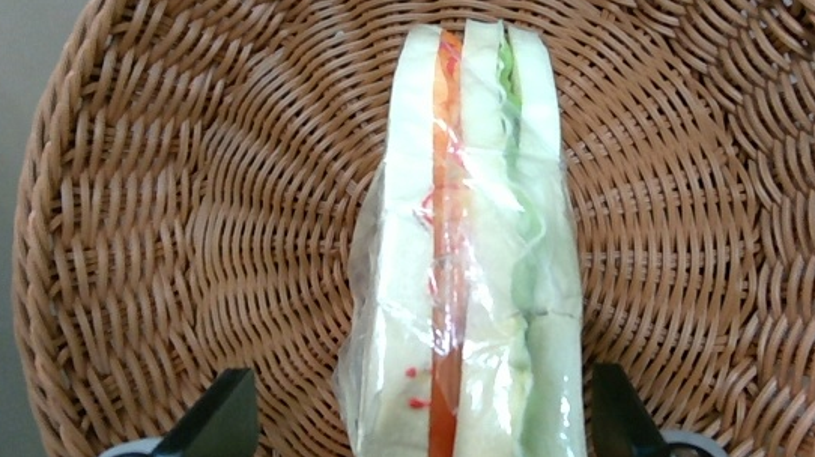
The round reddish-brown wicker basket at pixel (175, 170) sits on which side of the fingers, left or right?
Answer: Left.
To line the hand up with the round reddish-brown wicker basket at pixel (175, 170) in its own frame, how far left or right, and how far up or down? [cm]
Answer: Left 10.2 cm, then up 3.7 cm.
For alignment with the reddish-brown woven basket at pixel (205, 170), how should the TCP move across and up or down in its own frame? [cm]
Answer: Left 9.2 cm, then up 3.6 cm.
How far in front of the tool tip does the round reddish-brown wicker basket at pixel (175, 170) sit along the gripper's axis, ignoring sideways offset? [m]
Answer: 0.075 m.
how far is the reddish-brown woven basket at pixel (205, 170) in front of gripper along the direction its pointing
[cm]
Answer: 7.9 cm.
